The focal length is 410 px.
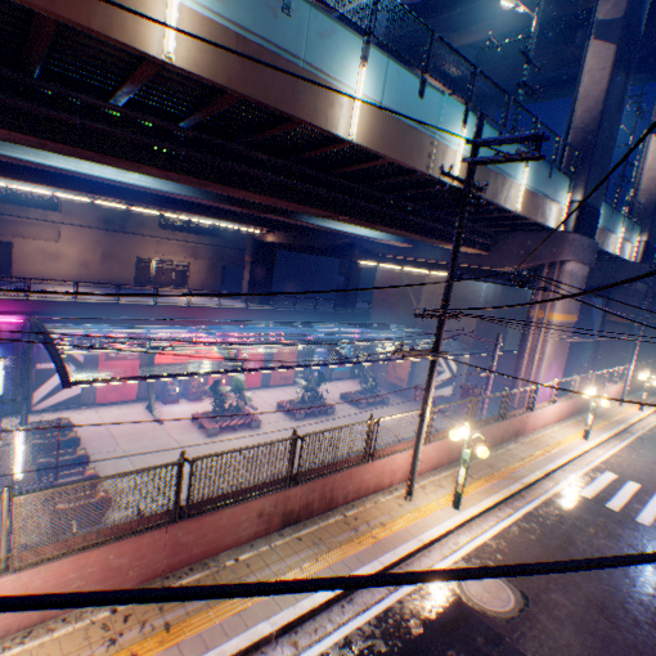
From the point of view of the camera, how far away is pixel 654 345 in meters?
40.6

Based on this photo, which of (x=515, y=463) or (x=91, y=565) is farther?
(x=515, y=463)

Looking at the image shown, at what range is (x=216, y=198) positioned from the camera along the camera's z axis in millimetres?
18121

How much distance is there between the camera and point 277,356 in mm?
37088

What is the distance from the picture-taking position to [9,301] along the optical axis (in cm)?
2376

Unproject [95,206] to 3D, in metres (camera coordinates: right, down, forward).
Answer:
(-24.57, -12.91, 43.27)

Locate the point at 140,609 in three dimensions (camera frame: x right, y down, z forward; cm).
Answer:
(-308, 461, 685)

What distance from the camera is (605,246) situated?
26.3m

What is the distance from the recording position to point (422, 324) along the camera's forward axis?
129 feet

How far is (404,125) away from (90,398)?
1035 inches

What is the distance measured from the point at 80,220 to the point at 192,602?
45.5 m

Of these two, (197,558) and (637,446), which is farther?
(637,446)

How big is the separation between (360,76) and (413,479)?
1083 cm

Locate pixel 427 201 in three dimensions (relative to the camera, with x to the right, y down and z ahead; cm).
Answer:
(427, -546, 1757)

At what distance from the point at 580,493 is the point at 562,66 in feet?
113

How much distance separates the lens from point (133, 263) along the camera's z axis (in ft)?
154

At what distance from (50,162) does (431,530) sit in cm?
1654

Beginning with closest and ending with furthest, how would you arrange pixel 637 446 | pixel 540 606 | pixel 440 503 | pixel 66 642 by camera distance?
1. pixel 66 642
2. pixel 540 606
3. pixel 440 503
4. pixel 637 446

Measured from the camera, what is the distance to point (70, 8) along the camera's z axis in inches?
264

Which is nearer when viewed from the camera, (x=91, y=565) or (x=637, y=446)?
(x=91, y=565)

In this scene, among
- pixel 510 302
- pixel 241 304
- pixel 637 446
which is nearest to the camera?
pixel 637 446

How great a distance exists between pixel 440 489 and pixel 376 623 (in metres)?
5.22

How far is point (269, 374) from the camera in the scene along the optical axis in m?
37.2
